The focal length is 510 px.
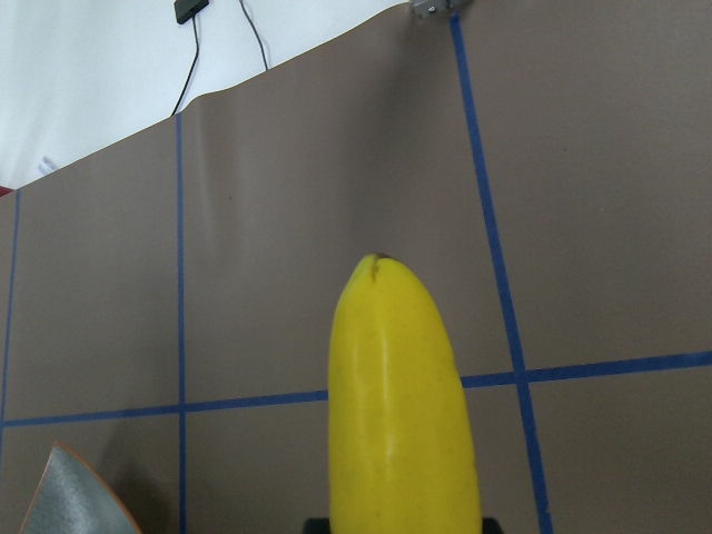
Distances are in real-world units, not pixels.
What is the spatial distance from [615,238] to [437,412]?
336 millimetres

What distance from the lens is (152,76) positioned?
3.087 feet

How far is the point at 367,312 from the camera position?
6.23 inches

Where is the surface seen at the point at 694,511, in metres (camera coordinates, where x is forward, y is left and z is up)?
(0.357, -0.237, -0.172)

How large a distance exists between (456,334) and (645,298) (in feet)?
0.504

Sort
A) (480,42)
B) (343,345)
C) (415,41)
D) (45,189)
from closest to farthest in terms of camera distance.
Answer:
1. (343,345)
2. (480,42)
3. (415,41)
4. (45,189)

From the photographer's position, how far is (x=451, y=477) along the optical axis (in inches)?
5.19

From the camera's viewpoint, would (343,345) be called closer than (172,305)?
Yes

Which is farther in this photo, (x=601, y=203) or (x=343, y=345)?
(x=601, y=203)

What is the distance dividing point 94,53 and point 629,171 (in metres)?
1.061

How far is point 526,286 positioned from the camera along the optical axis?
1.446 ft

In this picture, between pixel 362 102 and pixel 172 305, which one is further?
pixel 172 305

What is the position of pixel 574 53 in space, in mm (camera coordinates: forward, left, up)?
(455, -194, 188)

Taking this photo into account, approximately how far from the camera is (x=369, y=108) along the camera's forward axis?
555 millimetres

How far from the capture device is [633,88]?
0.425 meters

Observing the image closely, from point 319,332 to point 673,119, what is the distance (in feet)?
1.209

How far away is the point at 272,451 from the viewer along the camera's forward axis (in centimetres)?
54.1

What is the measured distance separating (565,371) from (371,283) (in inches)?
12.15

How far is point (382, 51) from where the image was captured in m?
0.559

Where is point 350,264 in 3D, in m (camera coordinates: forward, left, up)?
(0.533, 0.006, 0.001)

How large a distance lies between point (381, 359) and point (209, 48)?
2.849 ft

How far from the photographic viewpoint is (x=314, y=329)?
0.541 metres

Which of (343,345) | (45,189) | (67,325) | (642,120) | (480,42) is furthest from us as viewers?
(45,189)
